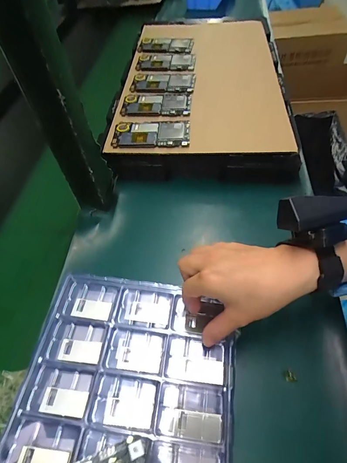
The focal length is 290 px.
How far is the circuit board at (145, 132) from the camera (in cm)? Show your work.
Endpoints: (114, 136), (189, 134)
True size ≈ 12.3 cm
Apparent size = sqrt((189 - 114)^2 + (136 - 134)^2) = 75 px
Distance from the camera = focal length * true size / apparent size = 290 * 12.3 / 75 = 47.6 cm
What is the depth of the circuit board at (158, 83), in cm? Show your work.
Endpoints: (132, 83), (195, 82)
True size ≈ 12.2 cm
Apparent size = sqrt((195 - 132)^2 + (83 - 82)^2) = 63 px
Distance from the camera = focal length * true size / apparent size = 290 * 12.2 / 63 = 56.2 cm
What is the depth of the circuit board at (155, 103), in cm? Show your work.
Endpoints: (122, 104), (190, 104)
True size ≈ 12.2 cm
Apparent size = 190 - 122 = 68 px
Distance from the camera = focal length * true size / apparent size = 290 * 12.2 / 68 = 52.0 cm
